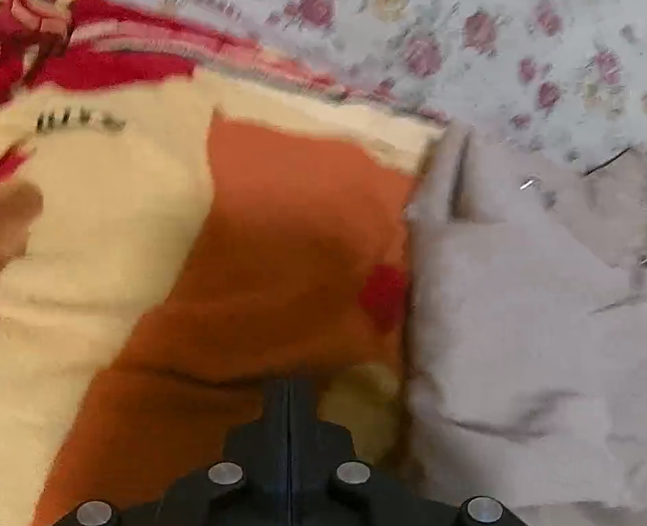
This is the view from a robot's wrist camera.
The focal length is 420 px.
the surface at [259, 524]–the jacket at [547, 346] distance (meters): 0.135
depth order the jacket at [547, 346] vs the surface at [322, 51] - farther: surface at [322, 51]
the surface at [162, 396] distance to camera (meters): 0.117
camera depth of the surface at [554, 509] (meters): 0.114
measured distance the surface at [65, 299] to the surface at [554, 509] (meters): 0.182
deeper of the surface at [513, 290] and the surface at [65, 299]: surface at [513, 290]
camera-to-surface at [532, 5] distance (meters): 0.232
